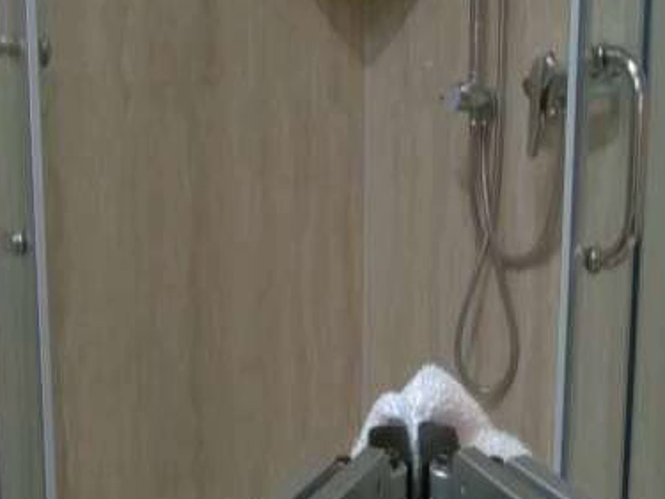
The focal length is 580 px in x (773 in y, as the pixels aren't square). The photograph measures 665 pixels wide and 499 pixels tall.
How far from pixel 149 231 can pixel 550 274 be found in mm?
771

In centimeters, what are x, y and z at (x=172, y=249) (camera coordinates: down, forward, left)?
(-0.1, 116.7, 31.4)

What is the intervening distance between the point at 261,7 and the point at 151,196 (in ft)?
1.273

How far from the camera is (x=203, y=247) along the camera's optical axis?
3.953 ft

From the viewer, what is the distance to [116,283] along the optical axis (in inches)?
43.51

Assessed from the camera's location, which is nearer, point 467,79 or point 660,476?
point 660,476

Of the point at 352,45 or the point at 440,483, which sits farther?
the point at 352,45

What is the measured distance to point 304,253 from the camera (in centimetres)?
135.4

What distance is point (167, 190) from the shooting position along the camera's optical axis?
1.155 metres

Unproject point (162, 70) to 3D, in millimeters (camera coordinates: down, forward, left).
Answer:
(-260, 1133, 325)

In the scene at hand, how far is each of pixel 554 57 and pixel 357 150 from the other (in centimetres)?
53.5

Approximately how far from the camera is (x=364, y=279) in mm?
1433

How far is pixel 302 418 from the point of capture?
4.514 ft

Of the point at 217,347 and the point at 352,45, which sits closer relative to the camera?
the point at 217,347

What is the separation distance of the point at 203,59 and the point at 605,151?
784 mm

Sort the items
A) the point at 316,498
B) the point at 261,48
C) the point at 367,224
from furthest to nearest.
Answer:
the point at 367,224 → the point at 261,48 → the point at 316,498

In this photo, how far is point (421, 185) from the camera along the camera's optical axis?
1288mm

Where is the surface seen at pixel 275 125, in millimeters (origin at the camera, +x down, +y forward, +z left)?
(-209, 1292, 123)

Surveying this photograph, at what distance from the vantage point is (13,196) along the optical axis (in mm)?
609

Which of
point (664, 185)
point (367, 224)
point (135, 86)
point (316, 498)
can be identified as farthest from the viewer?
point (367, 224)

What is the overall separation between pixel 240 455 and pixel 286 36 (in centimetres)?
70.7

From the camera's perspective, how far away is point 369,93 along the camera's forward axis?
4.666ft

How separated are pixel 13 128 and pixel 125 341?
0.568 metres
